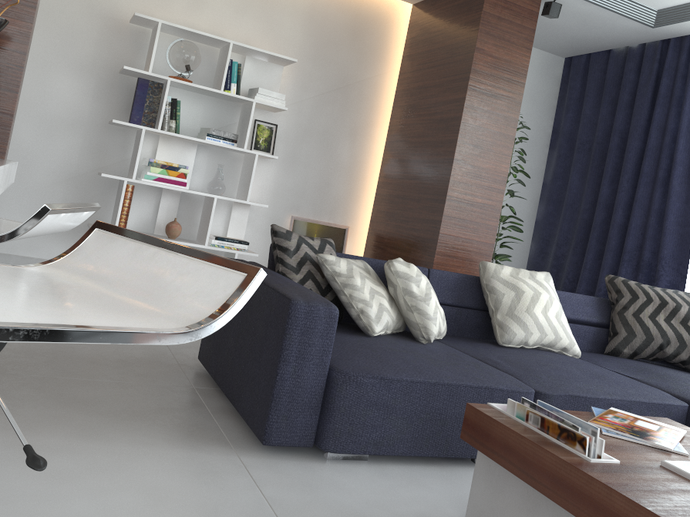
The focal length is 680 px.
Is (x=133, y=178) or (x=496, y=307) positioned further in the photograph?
(x=133, y=178)

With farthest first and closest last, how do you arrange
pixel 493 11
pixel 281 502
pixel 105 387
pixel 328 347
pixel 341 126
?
pixel 341 126 → pixel 493 11 → pixel 105 387 → pixel 328 347 → pixel 281 502

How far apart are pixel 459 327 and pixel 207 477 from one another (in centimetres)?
178

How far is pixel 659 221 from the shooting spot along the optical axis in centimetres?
494

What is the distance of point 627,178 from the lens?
203 inches

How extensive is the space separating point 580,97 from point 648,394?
360cm

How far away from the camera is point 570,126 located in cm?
584

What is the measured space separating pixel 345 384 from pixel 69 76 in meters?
3.36

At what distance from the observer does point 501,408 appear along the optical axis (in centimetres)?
199

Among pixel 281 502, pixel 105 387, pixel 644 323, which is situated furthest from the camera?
pixel 644 323

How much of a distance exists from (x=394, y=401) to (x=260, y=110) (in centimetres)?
330

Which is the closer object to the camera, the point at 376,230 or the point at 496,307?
the point at 496,307

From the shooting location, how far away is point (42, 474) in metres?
1.78

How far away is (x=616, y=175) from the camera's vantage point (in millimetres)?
5347

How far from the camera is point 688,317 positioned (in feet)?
12.3

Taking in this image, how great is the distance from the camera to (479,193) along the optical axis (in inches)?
180

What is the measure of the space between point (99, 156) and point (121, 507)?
11.3 feet

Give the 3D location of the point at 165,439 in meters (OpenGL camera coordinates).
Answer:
(-0.56, -0.56, -2.17)

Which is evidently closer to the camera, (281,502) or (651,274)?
(281,502)

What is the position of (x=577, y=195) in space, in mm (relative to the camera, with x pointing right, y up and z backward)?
(1954, 531, -5677)

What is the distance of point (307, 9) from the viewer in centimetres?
511

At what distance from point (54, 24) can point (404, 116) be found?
2550 mm

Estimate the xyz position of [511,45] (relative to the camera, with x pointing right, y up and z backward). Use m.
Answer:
(1.13, 1.45, -4.52)
